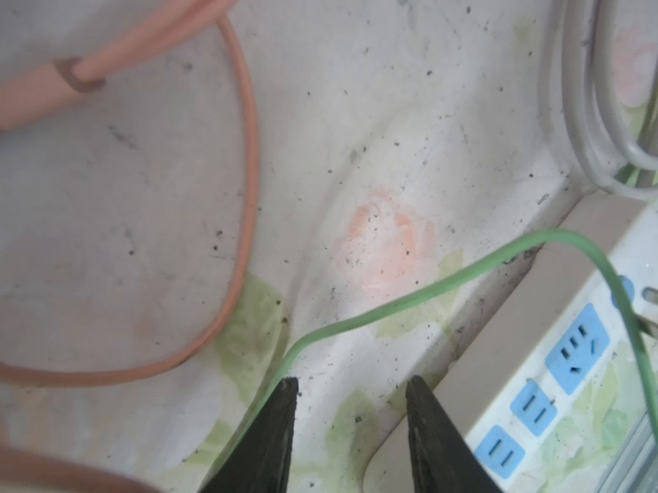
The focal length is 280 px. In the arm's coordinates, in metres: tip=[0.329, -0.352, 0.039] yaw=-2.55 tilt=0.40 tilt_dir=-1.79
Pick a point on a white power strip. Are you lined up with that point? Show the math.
White power strip: pixel (514, 382)
Going straight down, the gripper lands at: (332, 352)
Offset right in the picture: about 0.074 m
Offset up in the picture: about -0.012 m
Picture right, in the arm's axes = (cos(yaw), sin(yaw)) = (cos(-2.55), sin(-2.55)) = (-0.830, -0.558)
Picture up, in the arm's axes = (-sin(yaw), cos(yaw)) = (0.558, -0.830)
Move = offset right * picture right + offset up * picture up = 0.074 * (-0.830, -0.558) + (-0.012) * (0.558, -0.830) = (-0.068, -0.031) m
Target = tip + move = (0.329, -0.352) + (-0.068, -0.031) = (0.261, -0.383) m
Length of the move = sqrt((-0.068)^2 + (-0.031)^2) = 0.075 m
Lined up (within 0.02 m)? 0.075 >= 0.02, so no
